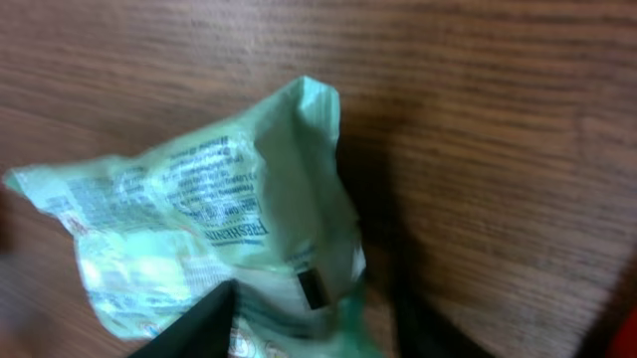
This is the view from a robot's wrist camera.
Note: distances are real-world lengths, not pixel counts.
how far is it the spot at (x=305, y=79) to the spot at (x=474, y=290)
0.072m.
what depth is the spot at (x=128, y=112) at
0.119m.
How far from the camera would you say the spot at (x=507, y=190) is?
0.076m.
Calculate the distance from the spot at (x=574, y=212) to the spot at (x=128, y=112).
0.139m.
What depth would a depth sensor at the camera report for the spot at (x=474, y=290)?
0.087m.
